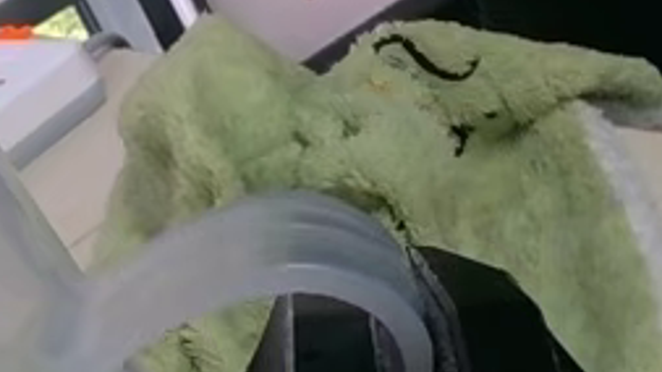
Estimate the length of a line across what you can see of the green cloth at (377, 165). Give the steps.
True span ≈ 10.5 cm
Edges: (135, 91), (638, 245)
Span in the image = √((638 − 135)² + (245 − 91)²) = 526 px
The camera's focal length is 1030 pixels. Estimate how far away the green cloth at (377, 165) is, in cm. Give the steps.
Depth = focal length × true span ÷ span in the image = 1030 × 10.5 ÷ 526 = 20.6 cm
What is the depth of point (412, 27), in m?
0.237
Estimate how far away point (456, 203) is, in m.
0.211
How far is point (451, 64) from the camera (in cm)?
22.8
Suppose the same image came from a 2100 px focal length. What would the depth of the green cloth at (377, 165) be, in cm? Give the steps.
Depth = focal length × true span ÷ span in the image = 2100 × 10.5 ÷ 526 = 41.9 cm
